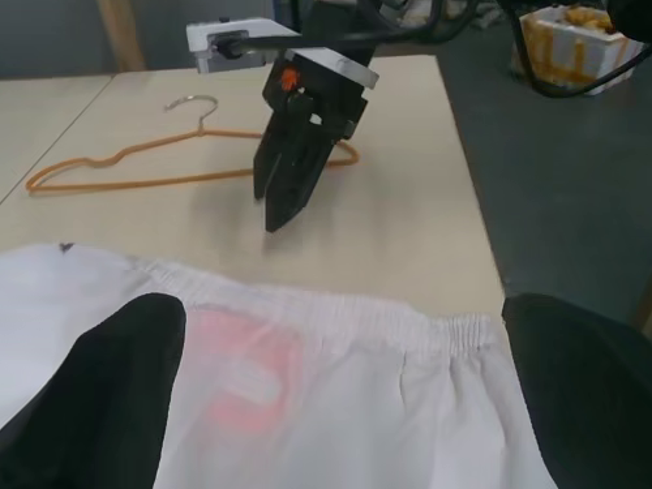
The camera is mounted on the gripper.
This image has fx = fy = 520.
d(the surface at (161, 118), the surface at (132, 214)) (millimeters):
178
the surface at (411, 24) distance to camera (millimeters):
303
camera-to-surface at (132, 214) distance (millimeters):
389
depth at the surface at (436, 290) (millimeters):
303
